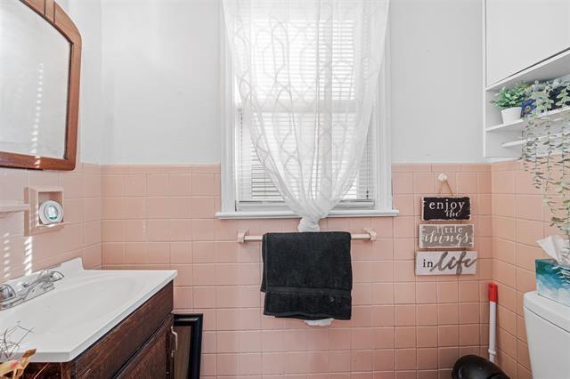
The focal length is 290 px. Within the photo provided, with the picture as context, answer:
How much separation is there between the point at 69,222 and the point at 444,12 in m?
1.98

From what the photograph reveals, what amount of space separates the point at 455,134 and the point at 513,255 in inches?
24.7

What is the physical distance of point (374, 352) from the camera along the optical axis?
56.0 inches

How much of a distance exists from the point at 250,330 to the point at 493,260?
4.13 ft

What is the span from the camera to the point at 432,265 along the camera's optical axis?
1.43 m

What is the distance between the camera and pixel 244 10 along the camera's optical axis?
1.27m

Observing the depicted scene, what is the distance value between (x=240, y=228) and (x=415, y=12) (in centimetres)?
138

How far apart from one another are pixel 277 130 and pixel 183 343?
1.09m

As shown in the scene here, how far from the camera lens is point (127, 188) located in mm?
1401

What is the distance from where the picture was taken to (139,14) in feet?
4.61

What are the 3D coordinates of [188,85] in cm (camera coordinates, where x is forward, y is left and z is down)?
(141, 47, -51)

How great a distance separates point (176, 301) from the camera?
4.60 ft

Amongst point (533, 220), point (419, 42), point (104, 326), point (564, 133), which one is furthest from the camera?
point (419, 42)

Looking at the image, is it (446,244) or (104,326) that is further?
(446,244)

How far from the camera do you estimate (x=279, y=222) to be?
141 cm

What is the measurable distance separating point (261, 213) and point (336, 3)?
1.01m

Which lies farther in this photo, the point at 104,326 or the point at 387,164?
the point at 387,164

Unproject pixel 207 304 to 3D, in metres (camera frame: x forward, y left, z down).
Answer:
(1.40, 0.37, 0.56)

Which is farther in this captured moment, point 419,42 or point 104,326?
point 419,42

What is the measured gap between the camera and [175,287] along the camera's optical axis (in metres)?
1.40

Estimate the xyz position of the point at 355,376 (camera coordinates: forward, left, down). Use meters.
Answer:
(1.42, -0.35, 0.92)

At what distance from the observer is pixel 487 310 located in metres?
1.45

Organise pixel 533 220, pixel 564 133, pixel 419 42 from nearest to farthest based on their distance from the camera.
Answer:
pixel 564 133 < pixel 533 220 < pixel 419 42
